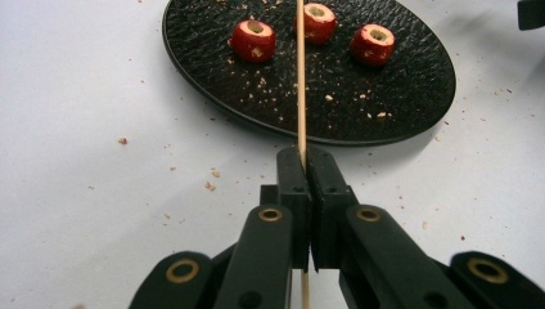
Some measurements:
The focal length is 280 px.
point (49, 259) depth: 0.113 metres
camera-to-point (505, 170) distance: 0.182 metres
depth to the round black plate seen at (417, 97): 0.186 metres
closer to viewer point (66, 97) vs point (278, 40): Point (66, 97)
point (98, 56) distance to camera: 0.184 metres
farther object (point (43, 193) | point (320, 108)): Point (320, 108)
